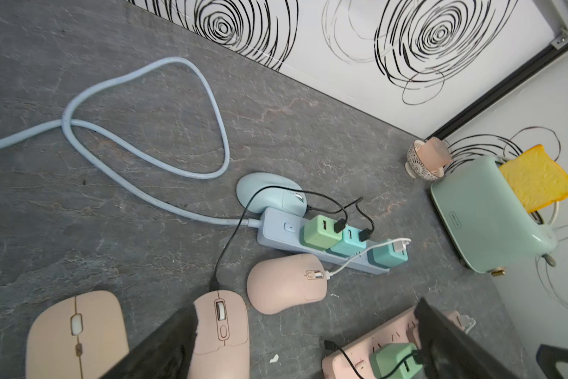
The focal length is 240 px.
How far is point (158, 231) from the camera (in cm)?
26.8
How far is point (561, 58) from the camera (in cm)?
63.0
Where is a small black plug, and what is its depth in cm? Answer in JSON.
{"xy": [339, 227], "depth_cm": 30.3}
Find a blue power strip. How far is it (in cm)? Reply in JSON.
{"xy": [280, 228], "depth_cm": 32.1}
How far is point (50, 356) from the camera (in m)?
0.173
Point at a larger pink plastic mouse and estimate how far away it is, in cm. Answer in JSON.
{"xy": [287, 281], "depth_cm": 28.2}
